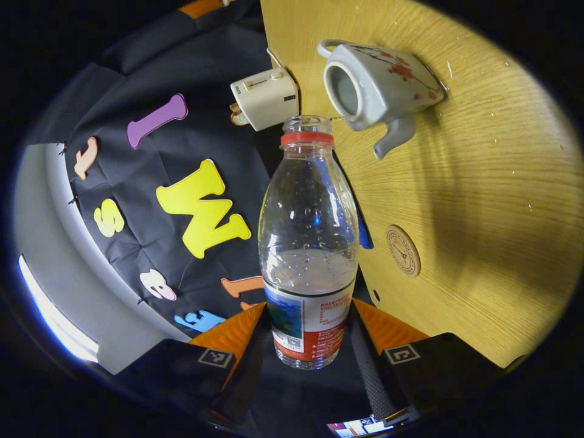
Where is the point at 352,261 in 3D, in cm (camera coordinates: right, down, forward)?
(3.3, 2.6, 10.0)

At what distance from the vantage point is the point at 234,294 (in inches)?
31.05

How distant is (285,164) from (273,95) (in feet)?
1.224

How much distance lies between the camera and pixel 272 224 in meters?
0.098

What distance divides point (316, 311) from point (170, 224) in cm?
79.4

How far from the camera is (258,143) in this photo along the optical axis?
58.4 centimetres

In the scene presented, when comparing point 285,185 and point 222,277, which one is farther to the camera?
point 222,277

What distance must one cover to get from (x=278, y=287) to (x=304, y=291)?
1.5 centimetres

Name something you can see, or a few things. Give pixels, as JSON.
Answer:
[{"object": "teapot", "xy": [375, 85]}, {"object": "clear water bottle", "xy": [308, 243]}, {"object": "round coaster", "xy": [403, 250]}]

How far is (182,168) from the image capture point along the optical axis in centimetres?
61.2

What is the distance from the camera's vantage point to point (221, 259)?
0.745 meters

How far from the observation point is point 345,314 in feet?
0.355

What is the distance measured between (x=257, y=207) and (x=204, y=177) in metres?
0.226

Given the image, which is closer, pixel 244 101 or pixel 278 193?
pixel 278 193

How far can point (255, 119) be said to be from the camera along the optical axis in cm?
42.3

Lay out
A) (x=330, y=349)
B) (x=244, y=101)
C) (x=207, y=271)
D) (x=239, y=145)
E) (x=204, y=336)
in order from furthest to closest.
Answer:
(x=207, y=271) > (x=239, y=145) > (x=244, y=101) > (x=330, y=349) > (x=204, y=336)

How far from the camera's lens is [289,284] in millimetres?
94

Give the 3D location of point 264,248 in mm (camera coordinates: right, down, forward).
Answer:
(-15, 18, 102)
